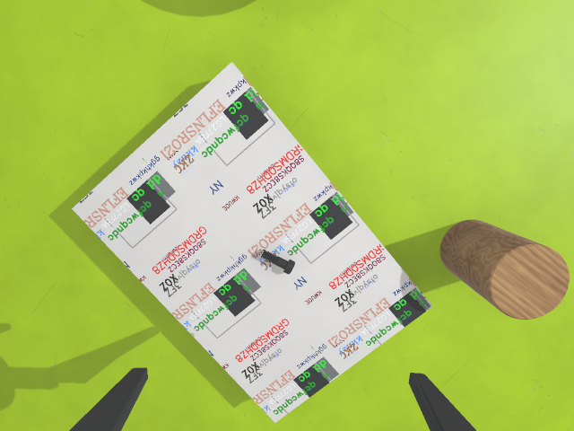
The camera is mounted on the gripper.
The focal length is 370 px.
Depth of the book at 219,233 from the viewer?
24.3 cm
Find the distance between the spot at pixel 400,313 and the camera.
25.2 cm
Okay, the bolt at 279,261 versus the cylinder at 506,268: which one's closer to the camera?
the cylinder
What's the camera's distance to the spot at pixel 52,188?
27.3 cm
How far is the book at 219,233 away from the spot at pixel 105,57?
14.6 cm
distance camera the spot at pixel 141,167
23.6 cm
